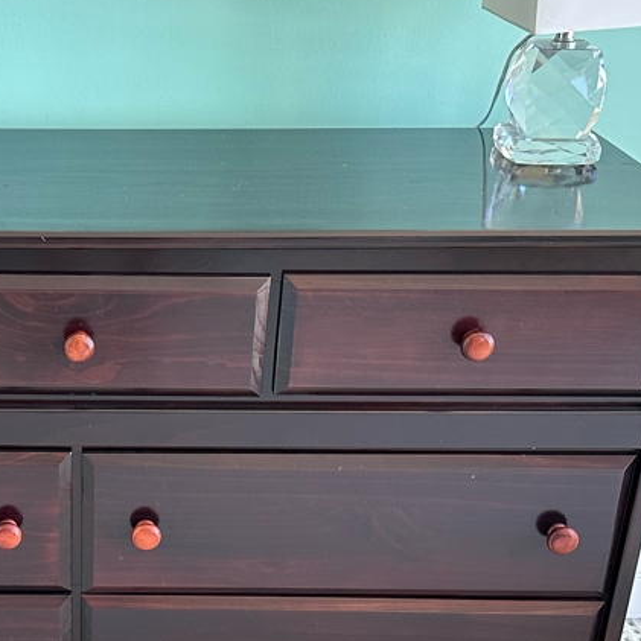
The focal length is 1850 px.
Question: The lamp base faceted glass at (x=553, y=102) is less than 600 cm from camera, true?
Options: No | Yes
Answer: Yes

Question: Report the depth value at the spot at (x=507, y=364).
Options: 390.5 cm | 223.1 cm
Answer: 223.1 cm

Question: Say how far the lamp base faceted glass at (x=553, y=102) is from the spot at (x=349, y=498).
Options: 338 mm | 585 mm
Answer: 585 mm

